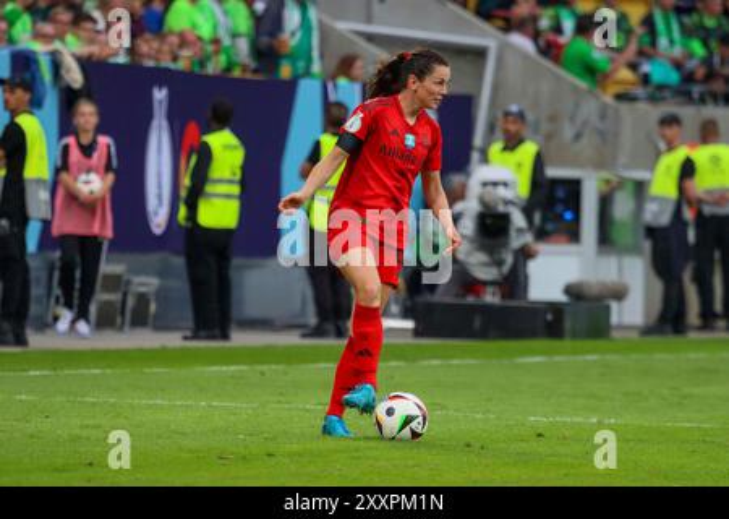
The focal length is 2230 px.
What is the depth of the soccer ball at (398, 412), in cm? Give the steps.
Opposite edges: (373, 416), (428, 416)
Real size: about 30.8 cm
Size in the image = 428 - 373 = 55 px
Distance = focal length * real size / size in the image = 2230 * 30.8 / 55 = 1248.8 cm
